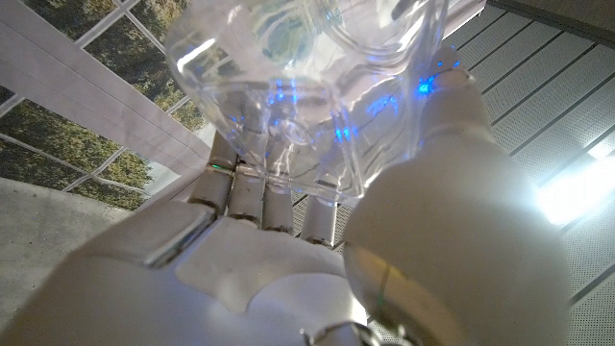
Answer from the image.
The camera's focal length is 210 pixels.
camera range to the surface at 182,112 (cm) = 62
the surface at 528,98 camera distance (cm) = 128
larger camera distance the surface at 531,125 or the surface at 59,121 = surface at 531,125
the surface at 141,178 to the surface at 117,94 depth separation (cm) = 18
spatial distance the surface at 117,94 to the surface at 531,125 (cm) = 185
